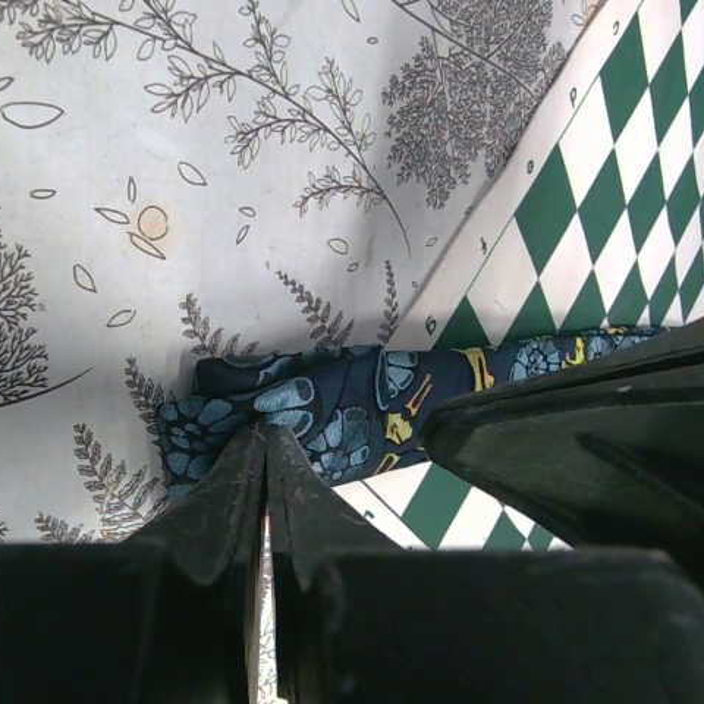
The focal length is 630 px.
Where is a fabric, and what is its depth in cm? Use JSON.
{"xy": [355, 396], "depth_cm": 17.0}
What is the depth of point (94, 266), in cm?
12.9
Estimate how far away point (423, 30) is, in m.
0.18
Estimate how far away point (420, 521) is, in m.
0.24
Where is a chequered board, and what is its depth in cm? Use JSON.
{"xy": [588, 248], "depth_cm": 27.9}
